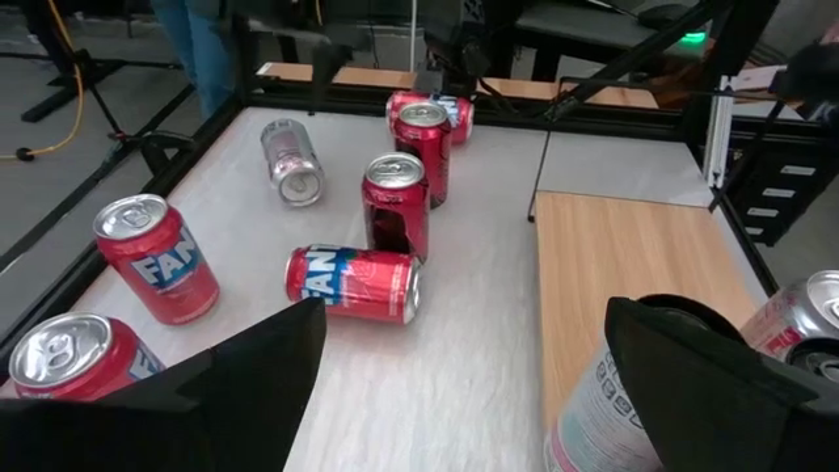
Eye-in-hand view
Tell me whether the red Fanta can at (x=365, y=281) is left or right of the end effector.
left
Sideways, where's the silver can at (x=295, y=171) compared to the fingertips? (in metres) Digits only. Count left as positive.
0.162
How far forward until the jaws are level with the silver can at (x=295, y=171)? (in metres) Digits only.
0.399
